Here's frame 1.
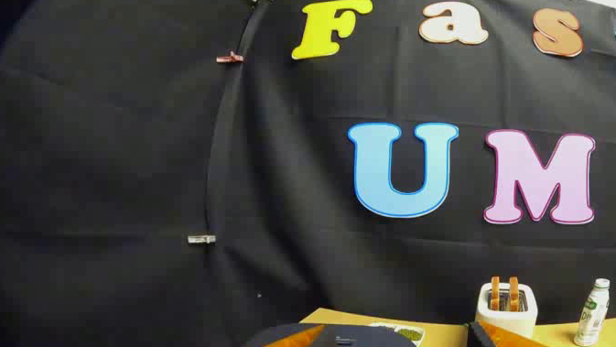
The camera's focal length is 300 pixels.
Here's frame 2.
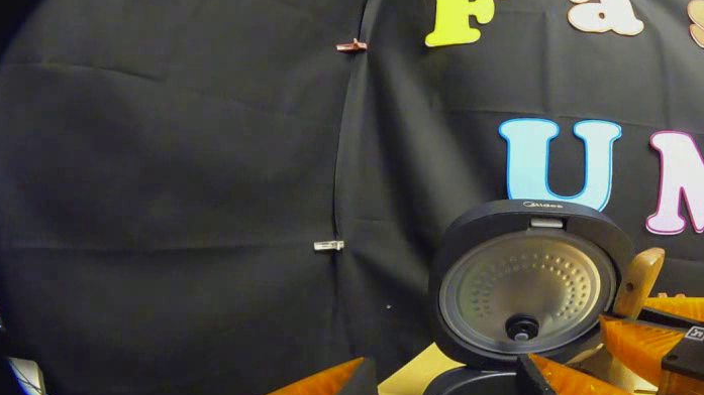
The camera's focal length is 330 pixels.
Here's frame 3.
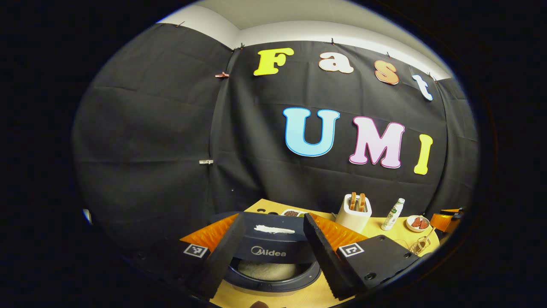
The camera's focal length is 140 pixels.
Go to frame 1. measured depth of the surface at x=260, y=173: 100cm
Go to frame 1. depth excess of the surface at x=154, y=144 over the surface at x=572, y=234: 27cm
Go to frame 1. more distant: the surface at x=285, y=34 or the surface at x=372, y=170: the surface at x=285, y=34
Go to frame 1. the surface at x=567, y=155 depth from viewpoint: 59cm
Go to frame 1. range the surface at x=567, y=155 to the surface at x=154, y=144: 124cm
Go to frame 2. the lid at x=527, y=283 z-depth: 31cm
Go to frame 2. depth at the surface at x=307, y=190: 93cm
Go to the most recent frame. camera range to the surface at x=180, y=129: 65cm
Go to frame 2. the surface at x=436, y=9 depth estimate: 91cm
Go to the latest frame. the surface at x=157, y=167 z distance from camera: 54cm
